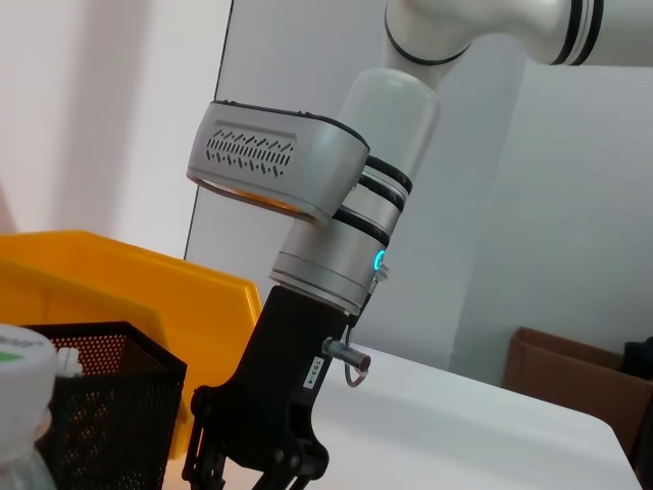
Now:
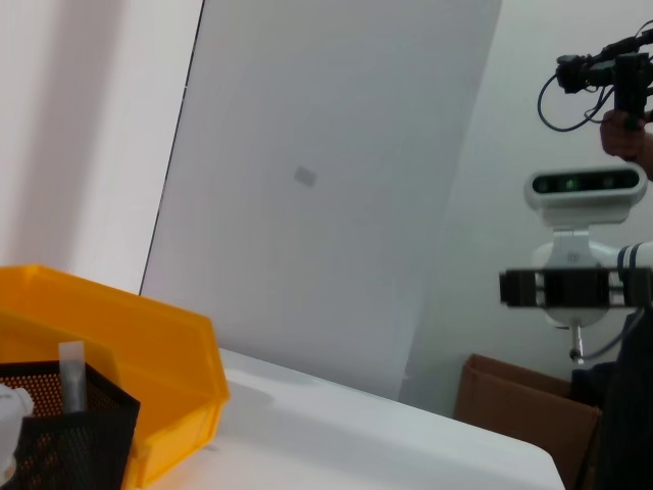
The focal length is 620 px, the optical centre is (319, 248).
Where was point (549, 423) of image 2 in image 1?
[601, 396]
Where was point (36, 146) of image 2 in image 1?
[76, 109]
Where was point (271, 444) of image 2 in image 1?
[320, 411]
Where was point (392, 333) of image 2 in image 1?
[441, 300]
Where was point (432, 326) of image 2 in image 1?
[477, 298]
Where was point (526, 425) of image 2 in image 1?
[577, 398]
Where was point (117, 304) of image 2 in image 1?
[161, 268]
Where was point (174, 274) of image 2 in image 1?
[218, 242]
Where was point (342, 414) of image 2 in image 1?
[391, 382]
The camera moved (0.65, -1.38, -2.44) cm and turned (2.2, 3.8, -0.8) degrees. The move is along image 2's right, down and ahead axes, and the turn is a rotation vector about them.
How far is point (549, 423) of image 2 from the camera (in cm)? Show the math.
Match in image 1: (601, 396)
Lens distortion: small
Without the rotation = (601, 396) rotated by (-2.2, -3.8, 0.8) degrees = (553, 421)
Shift in x = 553 - 549 = 4 px, too small to triangulate
Estimated depth ≈ 243.7 cm
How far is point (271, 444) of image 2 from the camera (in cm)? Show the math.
Match in image 1: (320, 411)
Lens distortion: small
Without the rotation = (320, 411) rotated by (-2.2, -3.8, 0.8) degrees = (276, 437)
Shift in y = 437 - 444 = -7 px, too small to triangulate
Estimated depth ≈ 60.7 cm
